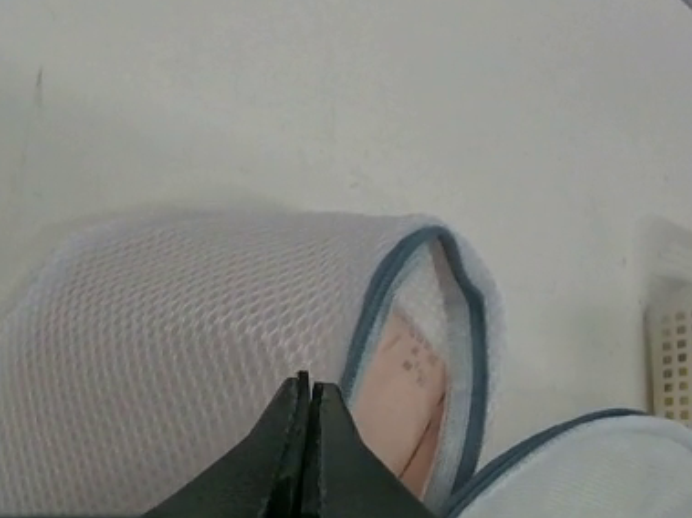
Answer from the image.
Depth-wise, the spot at pixel (585,15) or the spot at pixel (207,99): which comes first?
Answer: the spot at pixel (207,99)
Depth-wise, the spot at pixel (481,6) or the spot at pixel (667,28): which comes first?
Answer: the spot at pixel (481,6)
Depth-wise, the spot at pixel (570,103) or the spot at pixel (103,442): which comes first?
Answer: the spot at pixel (103,442)
How far does the spot at pixel (585,15) sit from the spot at pixel (207,99)?
Answer: 375 mm
Please give distance of the spot at pixel (667,28) from the spot at pixel (618,405).
Answer: 377 mm
Measure the straight-line distance from the spot at pixel (481,6) to the spot at pixel (570,103).
Answer: 109 mm
